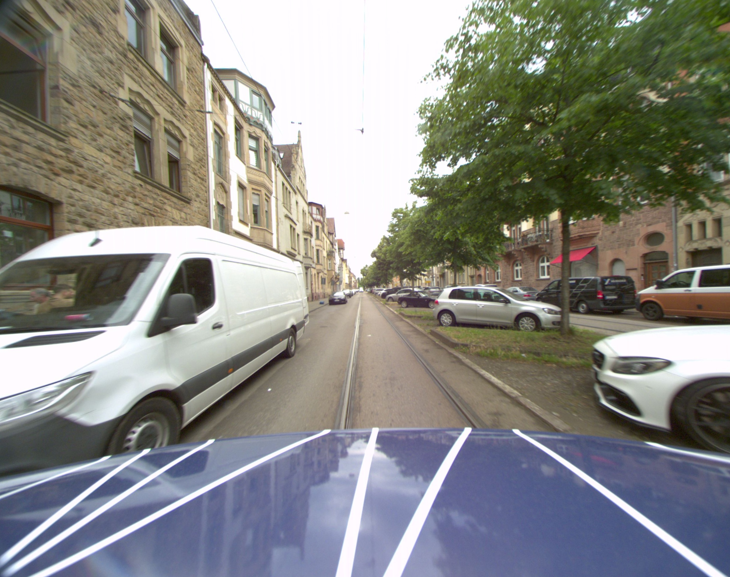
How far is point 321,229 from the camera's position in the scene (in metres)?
42.7

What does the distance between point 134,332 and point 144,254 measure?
1042 mm

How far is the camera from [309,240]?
108 ft

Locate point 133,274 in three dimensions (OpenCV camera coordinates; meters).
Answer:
(-2.29, -0.14, 2.82)

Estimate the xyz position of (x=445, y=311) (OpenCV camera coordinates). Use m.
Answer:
(2.83, 0.82, 9.46)

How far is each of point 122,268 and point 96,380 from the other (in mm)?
1269

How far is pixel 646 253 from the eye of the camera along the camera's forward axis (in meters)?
14.2

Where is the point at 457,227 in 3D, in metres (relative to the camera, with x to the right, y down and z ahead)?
(2.10, -1.36, 6.11)

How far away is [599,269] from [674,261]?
438 centimetres

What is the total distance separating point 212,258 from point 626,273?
20743 millimetres

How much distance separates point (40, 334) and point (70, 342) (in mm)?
577

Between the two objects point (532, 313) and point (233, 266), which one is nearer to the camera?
point (233, 266)

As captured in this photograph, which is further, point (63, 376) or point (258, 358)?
point (258, 358)

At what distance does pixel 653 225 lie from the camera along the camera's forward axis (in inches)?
540

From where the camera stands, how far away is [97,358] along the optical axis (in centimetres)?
215

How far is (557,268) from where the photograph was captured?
825 inches

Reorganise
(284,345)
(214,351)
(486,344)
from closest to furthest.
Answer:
(214,351) → (284,345) → (486,344)

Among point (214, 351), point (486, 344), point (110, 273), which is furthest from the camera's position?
point (486, 344)

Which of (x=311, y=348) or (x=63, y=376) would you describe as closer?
(x=63, y=376)

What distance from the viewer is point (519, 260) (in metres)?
26.2

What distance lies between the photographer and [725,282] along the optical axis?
310 inches

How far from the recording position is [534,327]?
758 centimetres

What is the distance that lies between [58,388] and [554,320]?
9.35 meters
